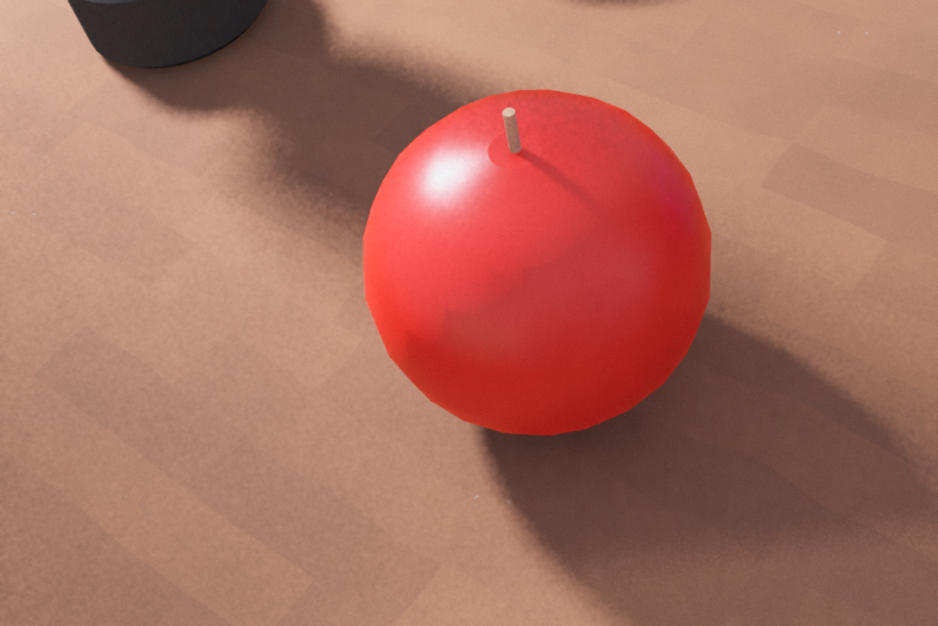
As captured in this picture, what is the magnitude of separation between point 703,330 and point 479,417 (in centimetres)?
7.3

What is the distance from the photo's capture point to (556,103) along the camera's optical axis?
23.4 centimetres

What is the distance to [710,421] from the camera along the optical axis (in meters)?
0.262

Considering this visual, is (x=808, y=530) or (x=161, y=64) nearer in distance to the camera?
(x=808, y=530)

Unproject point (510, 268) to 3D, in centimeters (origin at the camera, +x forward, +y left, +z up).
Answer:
(21.4, -0.8, 0.9)

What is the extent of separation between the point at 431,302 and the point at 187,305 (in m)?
0.117

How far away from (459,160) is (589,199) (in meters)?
0.029

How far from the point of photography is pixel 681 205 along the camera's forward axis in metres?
0.228

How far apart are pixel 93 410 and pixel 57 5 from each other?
0.646 feet

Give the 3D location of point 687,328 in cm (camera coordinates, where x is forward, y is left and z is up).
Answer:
(23.3, -4.7, -0.3)

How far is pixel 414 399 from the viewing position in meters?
0.280

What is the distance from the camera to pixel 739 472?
253 millimetres

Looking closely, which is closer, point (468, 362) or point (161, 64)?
point (468, 362)

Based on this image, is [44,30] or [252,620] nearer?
[252,620]

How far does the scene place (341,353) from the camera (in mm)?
293

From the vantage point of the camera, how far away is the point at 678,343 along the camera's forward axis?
0.765 ft

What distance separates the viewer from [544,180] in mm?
218

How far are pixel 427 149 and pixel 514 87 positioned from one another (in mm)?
119

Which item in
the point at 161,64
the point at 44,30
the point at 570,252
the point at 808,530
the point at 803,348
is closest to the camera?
the point at 570,252

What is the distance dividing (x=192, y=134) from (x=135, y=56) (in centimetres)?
4.1

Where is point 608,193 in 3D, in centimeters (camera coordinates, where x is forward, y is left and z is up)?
(21.8, -2.8, 2.4)

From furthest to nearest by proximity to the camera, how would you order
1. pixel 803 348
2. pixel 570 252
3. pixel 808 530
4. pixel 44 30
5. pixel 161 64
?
1. pixel 44 30
2. pixel 161 64
3. pixel 803 348
4. pixel 808 530
5. pixel 570 252

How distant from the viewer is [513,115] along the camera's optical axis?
8.47 inches
